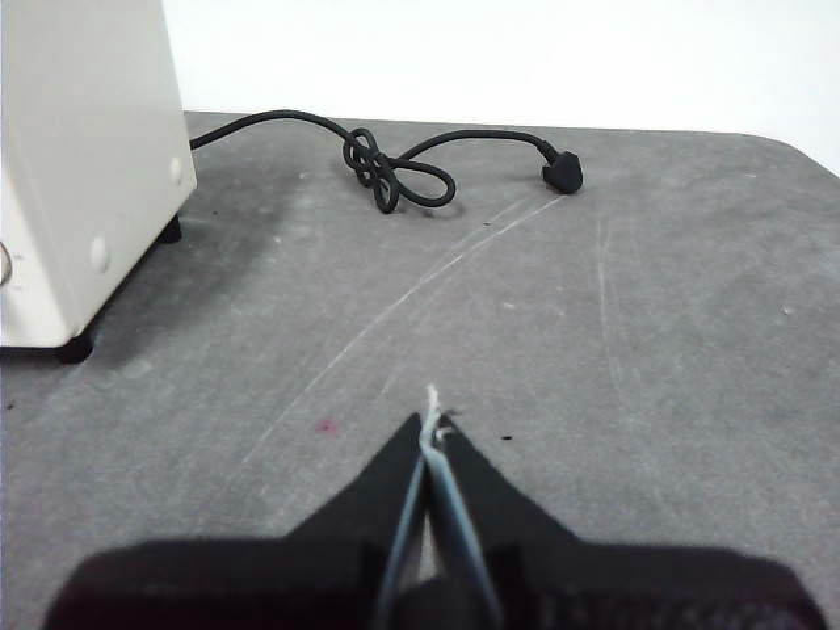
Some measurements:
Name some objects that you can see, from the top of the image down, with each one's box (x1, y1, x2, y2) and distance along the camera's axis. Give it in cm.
- white metal appliance: [0, 0, 196, 348]; 30.5 cm
- black power cord: [190, 110, 583, 214]; 51.7 cm

